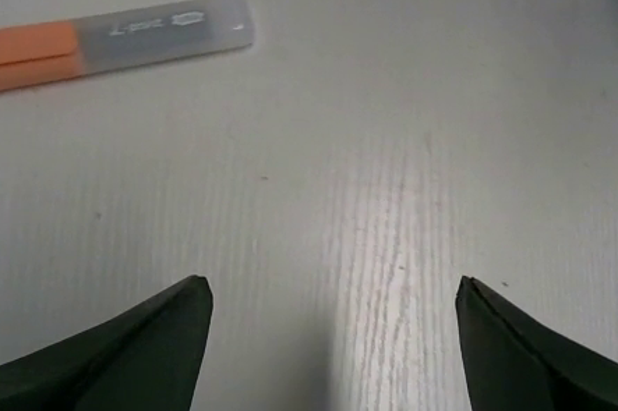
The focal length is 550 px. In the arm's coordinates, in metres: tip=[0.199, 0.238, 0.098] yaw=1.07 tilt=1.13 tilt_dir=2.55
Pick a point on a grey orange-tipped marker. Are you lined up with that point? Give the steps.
Grey orange-tipped marker: pixel (106, 43)
Spot straight below the gripper: (300, 314)
Gap right in the image ≈ -0.088 m
Gap up in the image ≈ 0.111 m
Image right, in the arm's axes = (cos(yaw), sin(yaw)) = (cos(1.07), sin(1.07)) = (0.480, 0.877)
Image up, in the arm's axes = (-sin(yaw), cos(yaw)) = (-0.877, 0.480)
Move = gap right * image right + gap up * image up = -0.088 * (0.480, 0.877) + 0.111 * (-0.877, 0.480) = (-0.140, -0.024) m
Goal = tip + move = (0.199, 0.238) + (-0.140, -0.024) = (0.059, 0.214) m
Length of the move = sqrt((-0.140)^2 + (-0.024)^2) = 0.142 m
Lined up (within 0.02 m)? 0.142 >= 0.02, so no
